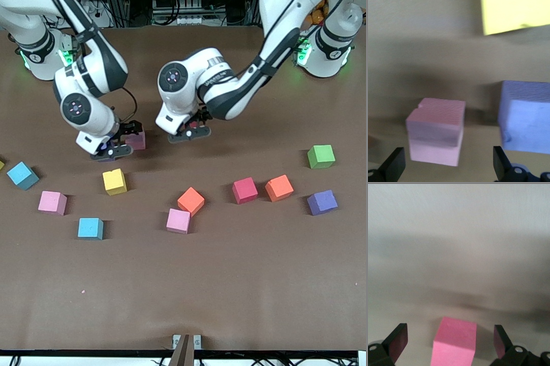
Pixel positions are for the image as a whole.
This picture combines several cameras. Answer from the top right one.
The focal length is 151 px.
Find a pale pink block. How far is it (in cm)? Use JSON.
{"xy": [436, 132], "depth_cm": 16.4}
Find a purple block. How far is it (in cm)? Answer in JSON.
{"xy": [536, 116], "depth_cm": 14.2}
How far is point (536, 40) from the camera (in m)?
0.167
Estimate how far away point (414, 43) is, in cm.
18.8
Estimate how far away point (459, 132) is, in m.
0.170
